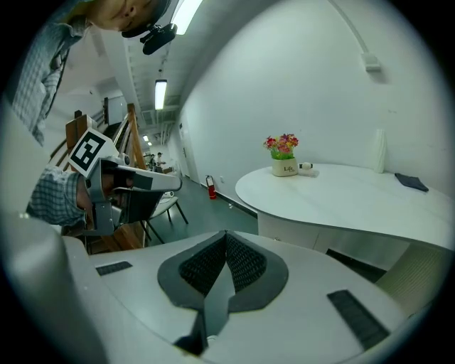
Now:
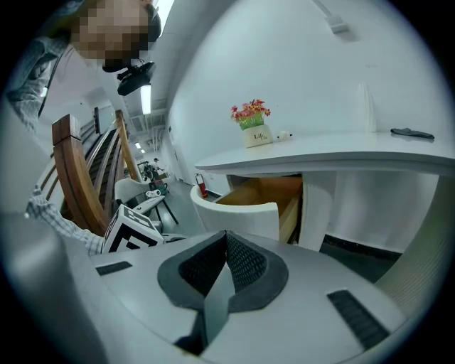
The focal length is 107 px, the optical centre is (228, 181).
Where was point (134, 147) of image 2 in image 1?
[142, 140]
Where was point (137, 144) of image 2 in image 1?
[145, 137]
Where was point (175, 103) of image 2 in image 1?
[189, 102]
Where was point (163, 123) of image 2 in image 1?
[173, 119]
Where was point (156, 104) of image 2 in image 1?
[168, 100]
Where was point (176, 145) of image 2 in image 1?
[186, 143]
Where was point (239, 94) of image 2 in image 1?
[263, 109]
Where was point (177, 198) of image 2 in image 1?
[183, 196]
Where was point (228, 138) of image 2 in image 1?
[245, 148]
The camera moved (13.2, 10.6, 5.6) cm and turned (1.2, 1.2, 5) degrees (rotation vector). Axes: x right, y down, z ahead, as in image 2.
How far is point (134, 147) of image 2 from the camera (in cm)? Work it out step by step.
Same point in image 1: (142, 140)
Lens distortion: too large to triangulate
Estimated depth ≈ 360.6 cm
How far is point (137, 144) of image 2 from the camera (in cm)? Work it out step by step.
Same point in image 1: (145, 137)
Lens distortion: too large to triangulate
Estimated depth ≈ 364.7 cm
